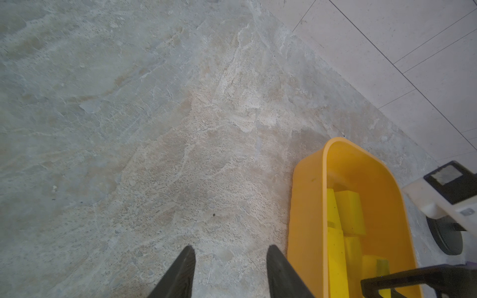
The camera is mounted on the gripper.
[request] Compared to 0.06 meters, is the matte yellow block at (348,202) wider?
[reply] no
